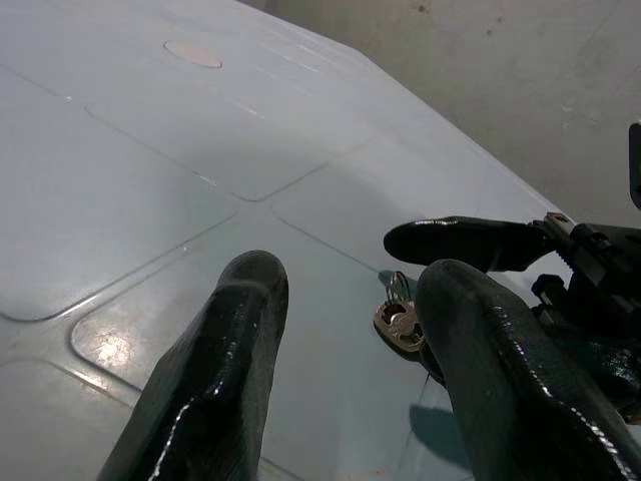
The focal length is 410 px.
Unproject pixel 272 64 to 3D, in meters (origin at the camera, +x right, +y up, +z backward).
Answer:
(-0.057, 0.188, -0.432)

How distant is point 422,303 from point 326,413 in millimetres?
48

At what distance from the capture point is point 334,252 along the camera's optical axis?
0.197 metres

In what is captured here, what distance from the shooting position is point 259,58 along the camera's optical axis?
42.9cm

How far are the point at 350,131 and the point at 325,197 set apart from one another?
144 mm

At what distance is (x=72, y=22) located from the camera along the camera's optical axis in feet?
0.948

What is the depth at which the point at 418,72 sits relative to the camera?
866mm

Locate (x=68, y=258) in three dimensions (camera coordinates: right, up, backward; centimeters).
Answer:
(-8.3, -0.6, -12.9)

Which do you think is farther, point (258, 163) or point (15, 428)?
point (258, 163)

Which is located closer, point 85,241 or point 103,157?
point 85,241

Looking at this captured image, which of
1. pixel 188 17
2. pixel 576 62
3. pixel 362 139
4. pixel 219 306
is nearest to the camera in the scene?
pixel 219 306

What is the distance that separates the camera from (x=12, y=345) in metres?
0.101

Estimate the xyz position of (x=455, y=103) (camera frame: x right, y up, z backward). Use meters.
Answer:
(0.266, 0.278, -0.826)

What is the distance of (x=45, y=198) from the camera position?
0.145m

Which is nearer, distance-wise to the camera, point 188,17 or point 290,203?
point 290,203

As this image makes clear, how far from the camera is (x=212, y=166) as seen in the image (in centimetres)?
21.4

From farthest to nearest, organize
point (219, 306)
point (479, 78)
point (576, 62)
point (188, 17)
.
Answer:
point (479, 78)
point (576, 62)
point (188, 17)
point (219, 306)

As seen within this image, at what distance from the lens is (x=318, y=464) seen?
0.359 feet

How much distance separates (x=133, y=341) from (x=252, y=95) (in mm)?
258

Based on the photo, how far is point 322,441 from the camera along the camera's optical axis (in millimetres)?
115

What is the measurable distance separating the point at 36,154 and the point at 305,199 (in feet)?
0.413

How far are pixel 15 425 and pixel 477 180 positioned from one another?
16.03 inches

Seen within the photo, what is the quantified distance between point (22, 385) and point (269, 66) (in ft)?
1.284
